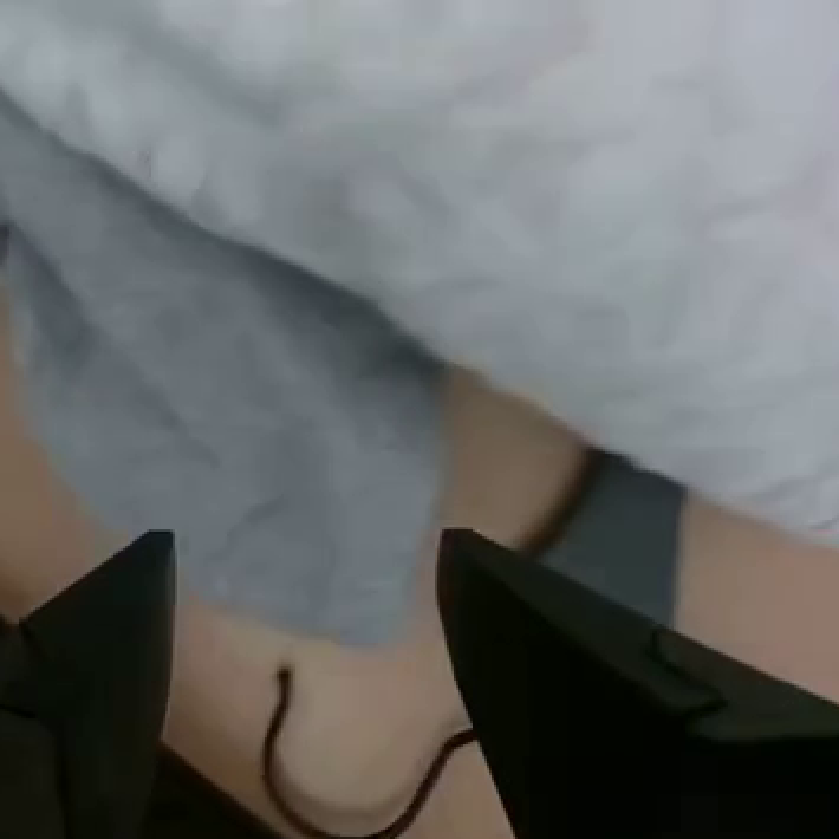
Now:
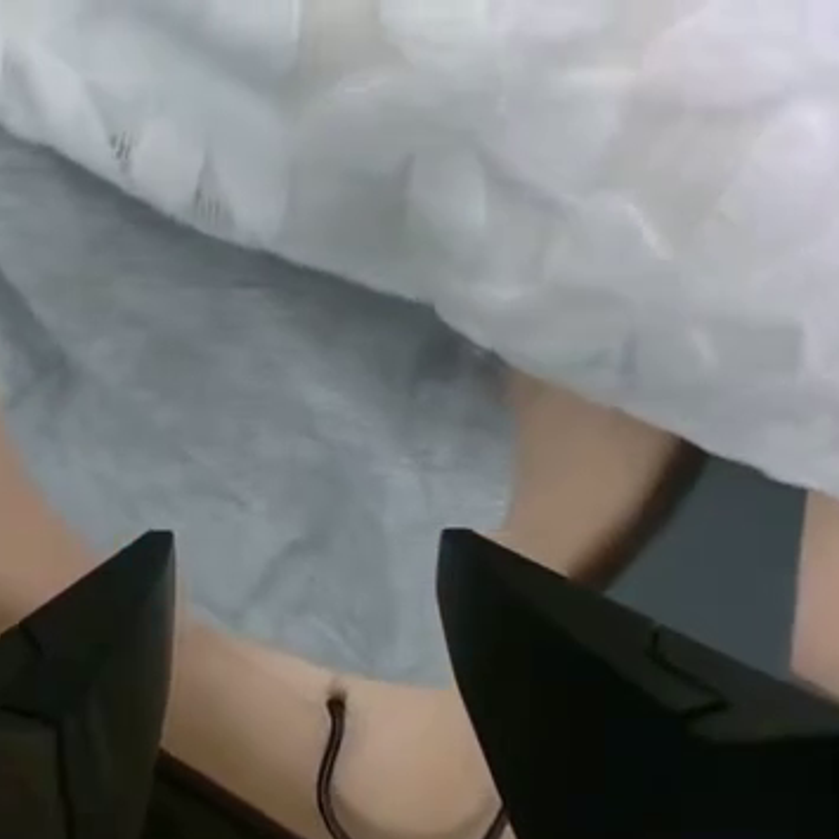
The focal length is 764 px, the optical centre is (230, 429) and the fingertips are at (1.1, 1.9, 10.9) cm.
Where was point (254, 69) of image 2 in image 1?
[248, 105]
